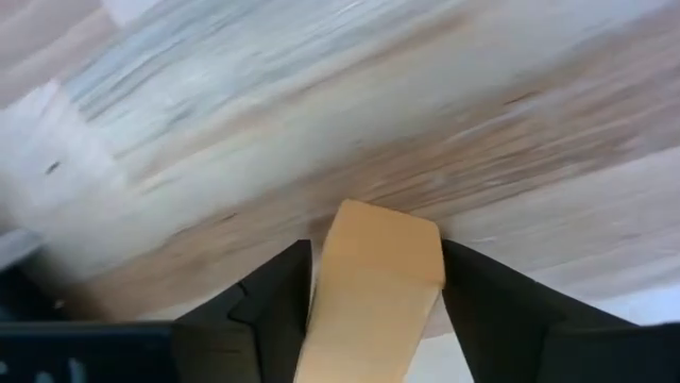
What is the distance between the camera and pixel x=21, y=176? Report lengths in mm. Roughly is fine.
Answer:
118
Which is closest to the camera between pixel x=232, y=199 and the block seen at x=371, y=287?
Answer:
block seen at x=371, y=287
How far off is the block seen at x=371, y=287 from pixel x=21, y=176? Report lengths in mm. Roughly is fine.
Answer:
126
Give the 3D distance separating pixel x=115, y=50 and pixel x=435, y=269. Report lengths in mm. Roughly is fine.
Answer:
105
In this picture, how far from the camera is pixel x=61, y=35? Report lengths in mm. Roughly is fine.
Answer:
96
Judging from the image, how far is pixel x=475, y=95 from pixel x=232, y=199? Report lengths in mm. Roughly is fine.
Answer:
78
